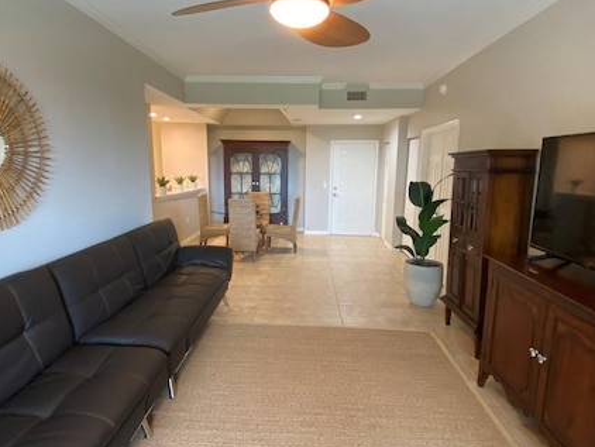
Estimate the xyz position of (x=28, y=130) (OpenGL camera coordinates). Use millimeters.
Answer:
(-1609, 556, -2045)

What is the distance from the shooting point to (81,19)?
8.23 feet

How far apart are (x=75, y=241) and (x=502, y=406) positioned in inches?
121

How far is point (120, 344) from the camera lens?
1.99 meters

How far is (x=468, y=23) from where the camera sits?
2778 millimetres

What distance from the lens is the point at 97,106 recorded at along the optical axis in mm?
2734

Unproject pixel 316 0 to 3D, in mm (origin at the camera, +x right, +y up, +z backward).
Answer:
(81, 973, -1526)

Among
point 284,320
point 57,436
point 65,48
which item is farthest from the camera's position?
point 284,320

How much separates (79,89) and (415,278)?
3.42 metres

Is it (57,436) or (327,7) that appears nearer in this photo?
(57,436)

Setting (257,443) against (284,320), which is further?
(284,320)

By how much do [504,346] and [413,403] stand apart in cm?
65

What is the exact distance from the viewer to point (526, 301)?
6.24 feet

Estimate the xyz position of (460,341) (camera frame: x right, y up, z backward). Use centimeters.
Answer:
(139, -101, -299)

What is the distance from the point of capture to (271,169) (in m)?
7.47

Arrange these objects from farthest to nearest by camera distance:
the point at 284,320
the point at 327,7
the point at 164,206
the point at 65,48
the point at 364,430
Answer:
the point at 164,206 > the point at 284,320 > the point at 65,48 > the point at 364,430 > the point at 327,7

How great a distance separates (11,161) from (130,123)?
1482 mm

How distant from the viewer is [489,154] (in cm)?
250

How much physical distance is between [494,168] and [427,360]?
1.51 m

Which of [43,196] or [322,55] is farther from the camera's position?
[322,55]

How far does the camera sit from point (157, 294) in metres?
2.66

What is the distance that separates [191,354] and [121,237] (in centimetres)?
109

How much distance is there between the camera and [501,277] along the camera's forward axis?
216 cm
